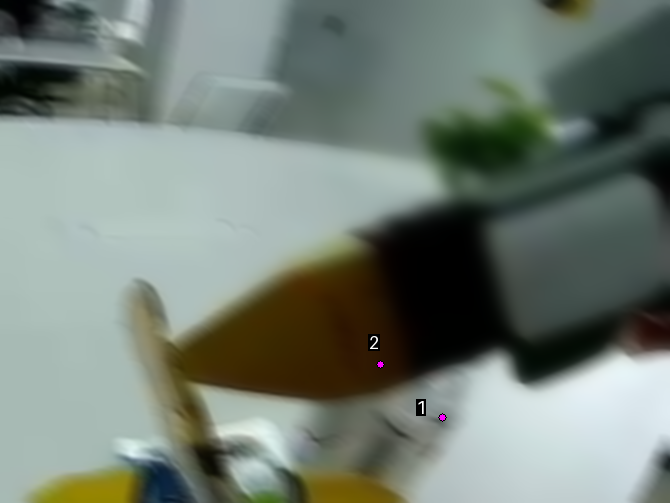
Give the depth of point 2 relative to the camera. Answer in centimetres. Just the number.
7.7
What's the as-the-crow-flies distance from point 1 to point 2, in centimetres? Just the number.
24.3
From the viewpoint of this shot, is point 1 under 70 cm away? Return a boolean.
true
